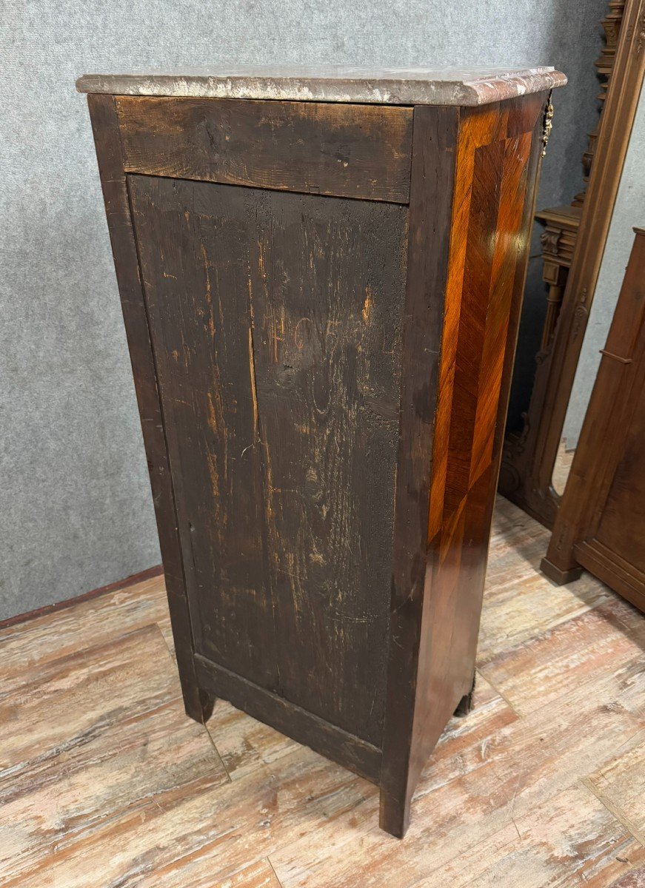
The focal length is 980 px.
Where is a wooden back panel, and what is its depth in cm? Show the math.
Location: (279, 429)
Endpoints: (252, 189), (315, 713)
Span in pixels = √((315 − 252)² + (713 − 189)²) = 528 px
Real span ≈ 87.4 cm
Distance = focal length × real span ÷ span in pixels = 980 × 87.4 ÷ 528 = 162.2 cm
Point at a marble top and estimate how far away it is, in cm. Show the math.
Location: (336, 83)
Endpoints: (76, 83), (563, 83)
Span in pixels = 563 − 76 = 487 px
Real span ≈ 66.9 cm
Distance = focal length × real span ÷ span in pixels = 980 × 66.9 ÷ 487 = 134.6 cm
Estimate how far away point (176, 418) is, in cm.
175.5
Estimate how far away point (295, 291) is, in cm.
149.3
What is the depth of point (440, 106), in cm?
126.7
